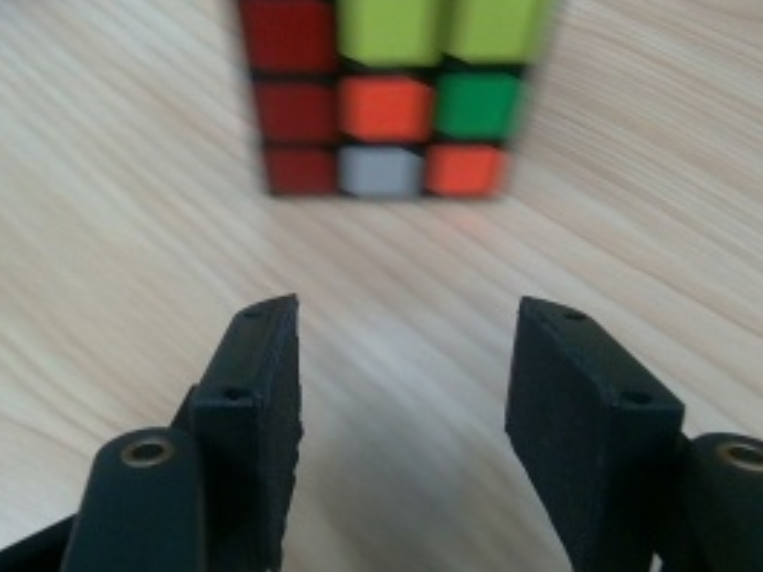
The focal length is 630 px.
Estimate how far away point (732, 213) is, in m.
0.146
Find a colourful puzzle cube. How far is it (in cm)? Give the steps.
Position in the image: (390, 85)
Endpoints: (253, 85), (526, 85)
Span in the image = 526 - 253 = 273 px
Physical span ≈ 5.2 cm
Distance from the camera = focal length × physical span / span in the image = 630 × 5.2 / 273 = 12.0 cm
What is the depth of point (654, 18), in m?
0.180
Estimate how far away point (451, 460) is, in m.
0.120
